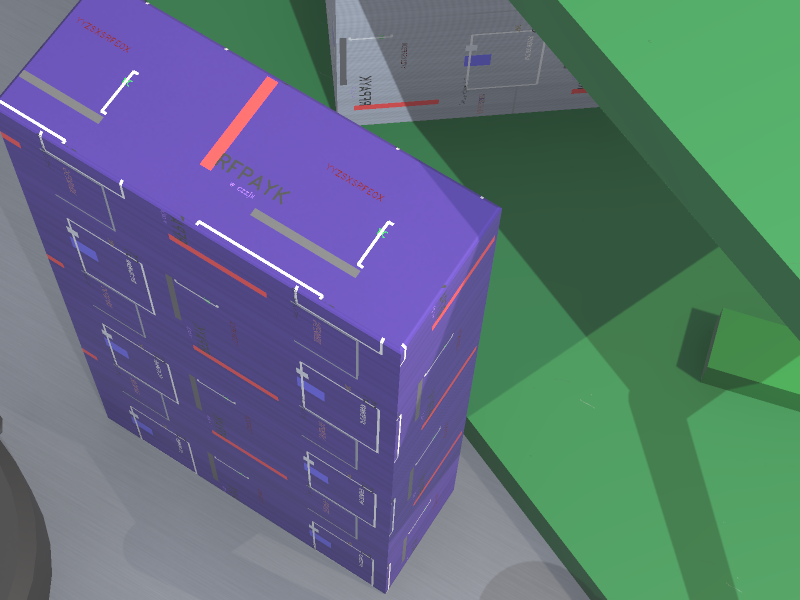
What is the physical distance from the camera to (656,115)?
1.000ft

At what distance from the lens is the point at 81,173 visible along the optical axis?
36.5 cm

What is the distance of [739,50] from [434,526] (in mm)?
246

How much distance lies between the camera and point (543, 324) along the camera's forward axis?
1.753ft

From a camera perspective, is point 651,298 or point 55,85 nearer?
point 55,85

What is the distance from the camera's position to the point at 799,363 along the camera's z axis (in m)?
0.518

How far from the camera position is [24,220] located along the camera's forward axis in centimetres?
56.1

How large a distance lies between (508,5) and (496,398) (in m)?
0.111

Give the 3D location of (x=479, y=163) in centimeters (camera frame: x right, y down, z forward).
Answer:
(2.4, -4.1, 55.4)

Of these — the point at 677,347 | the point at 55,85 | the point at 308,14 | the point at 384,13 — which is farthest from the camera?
the point at 308,14

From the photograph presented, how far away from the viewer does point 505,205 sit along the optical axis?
54.9 cm

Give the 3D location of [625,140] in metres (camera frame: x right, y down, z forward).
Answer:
(0.069, -0.049, 0.558)

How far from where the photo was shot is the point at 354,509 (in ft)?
1.506

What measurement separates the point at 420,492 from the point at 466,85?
0.441 feet

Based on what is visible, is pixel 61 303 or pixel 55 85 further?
pixel 61 303

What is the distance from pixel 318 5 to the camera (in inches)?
22.62

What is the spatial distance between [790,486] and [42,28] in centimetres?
27.4

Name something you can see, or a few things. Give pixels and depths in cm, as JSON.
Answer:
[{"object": "box", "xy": [255, 277], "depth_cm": 35.6}]
